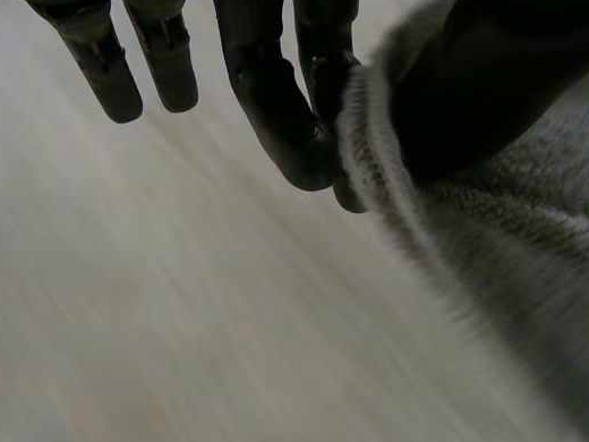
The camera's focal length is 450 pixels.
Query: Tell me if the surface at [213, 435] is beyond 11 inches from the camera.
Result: Yes.
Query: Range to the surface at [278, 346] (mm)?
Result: About 539 millimetres.
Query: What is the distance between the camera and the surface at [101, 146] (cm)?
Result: About 62.0 centimetres.
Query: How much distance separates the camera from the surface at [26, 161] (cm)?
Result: About 60.3 centimetres.
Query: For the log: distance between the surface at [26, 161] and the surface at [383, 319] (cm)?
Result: About 51.3 centimetres.
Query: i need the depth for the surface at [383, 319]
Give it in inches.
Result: About 22.1 inches.
